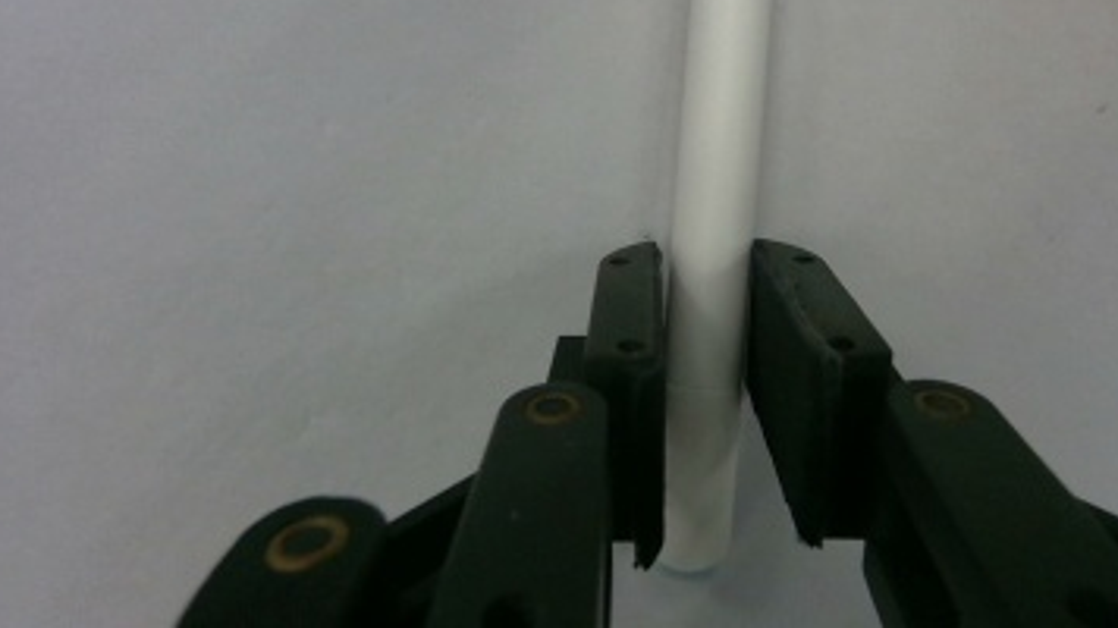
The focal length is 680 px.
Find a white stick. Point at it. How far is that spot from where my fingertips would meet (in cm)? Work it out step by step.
Where the fingertips would meet: pixel (708, 297), depth ≈ 11.4 cm
White stick: pixel (698, 240), depth ≈ 9.2 cm
Ahead = object depth − fingertip depth = 9.2 − 11.4 = -2.2 cm
Right of the fingertips ≈ -0.3 cm
Down from the fingertips ≈ -0.9 cm
Total distance = √(ahead² + right² + down²) = √((-2.2)² + (-0.3)² + (-0.9)²) = 2.4 cm
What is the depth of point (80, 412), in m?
0.107
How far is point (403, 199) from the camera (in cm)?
11.0
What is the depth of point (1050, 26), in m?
0.114
